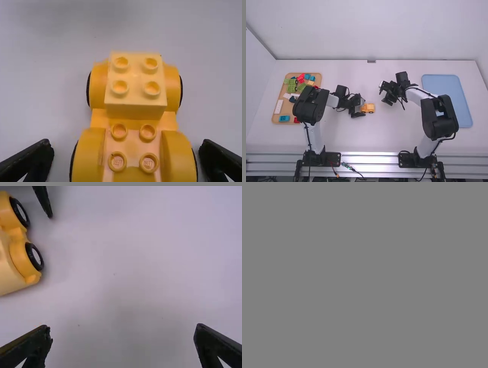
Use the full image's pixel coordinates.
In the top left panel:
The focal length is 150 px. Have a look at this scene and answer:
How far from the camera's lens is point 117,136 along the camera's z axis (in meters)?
0.083

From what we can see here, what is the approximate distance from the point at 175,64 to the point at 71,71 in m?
0.094

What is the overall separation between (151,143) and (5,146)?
0.097 m

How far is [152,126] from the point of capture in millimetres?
85

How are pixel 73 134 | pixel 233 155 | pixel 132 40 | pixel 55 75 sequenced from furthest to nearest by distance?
1. pixel 132 40
2. pixel 55 75
3. pixel 73 134
4. pixel 233 155

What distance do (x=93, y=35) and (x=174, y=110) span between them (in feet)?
0.387

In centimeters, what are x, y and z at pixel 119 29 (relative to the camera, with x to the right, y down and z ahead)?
(-0.2, -6.7, 16.9)

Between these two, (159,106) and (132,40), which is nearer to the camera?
(159,106)

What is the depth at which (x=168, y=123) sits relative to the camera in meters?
0.089

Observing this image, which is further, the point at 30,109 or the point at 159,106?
the point at 30,109

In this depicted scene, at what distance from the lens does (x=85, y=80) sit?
0.435ft

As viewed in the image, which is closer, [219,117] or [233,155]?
[233,155]

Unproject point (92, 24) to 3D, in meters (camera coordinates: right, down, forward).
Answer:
(-0.032, -0.075, 0.175)

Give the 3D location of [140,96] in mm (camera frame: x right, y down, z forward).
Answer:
(10, 3, 80)

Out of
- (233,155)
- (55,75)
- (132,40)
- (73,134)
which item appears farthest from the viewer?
(132,40)

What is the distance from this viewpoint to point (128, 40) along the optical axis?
0.523 feet

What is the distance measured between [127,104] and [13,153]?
0.085m

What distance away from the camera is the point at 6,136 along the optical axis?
0.108 meters

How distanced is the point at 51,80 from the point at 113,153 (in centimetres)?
8.8

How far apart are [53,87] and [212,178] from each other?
0.126 meters

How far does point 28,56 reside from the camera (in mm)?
149

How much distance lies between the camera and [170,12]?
187mm

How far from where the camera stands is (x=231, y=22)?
0.175 metres
